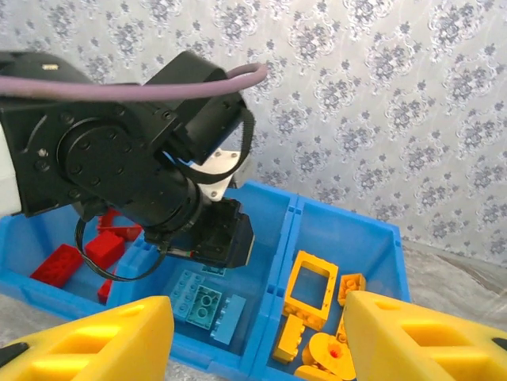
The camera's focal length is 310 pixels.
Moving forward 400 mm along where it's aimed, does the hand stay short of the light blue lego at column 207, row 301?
No.
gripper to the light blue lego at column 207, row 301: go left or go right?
That's left.
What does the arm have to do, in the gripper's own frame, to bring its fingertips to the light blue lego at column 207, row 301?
Shift 62 mm left, 230 mm down and 234 mm forward.
